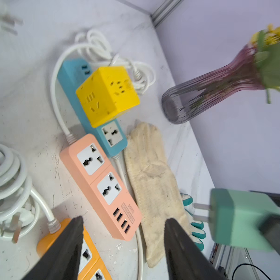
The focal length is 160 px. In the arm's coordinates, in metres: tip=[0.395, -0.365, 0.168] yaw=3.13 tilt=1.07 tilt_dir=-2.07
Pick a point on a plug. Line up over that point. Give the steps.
Plug: at (240, 217)
Spot straight below the gripper: (53, 220)
Gap right in the image ≈ 0.095 m
Gap up in the image ≈ 0.002 m
Image right, in the arm's axes = (cos(yaw), sin(yaw)) = (cos(3.13), sin(3.13)) = (-1.000, 0.012)
Image up, in the arm's axes = (-sin(yaw), cos(yaw)) = (-0.012, -1.000)
Move = gap right * image right + gap up * image up = 0.095 * (-1.000, 0.012) + 0.002 * (-0.012, -1.000) = (-0.095, -0.001) m
Goal = tip + move = (0.395, -0.365) + (-0.095, -0.001) = (0.300, -0.366) m
Distance to move = sqrt((-0.095)^2 + (-0.001)^2) = 0.095 m
Already lined up (within 0.02 m)? 0.095 >= 0.02, so no
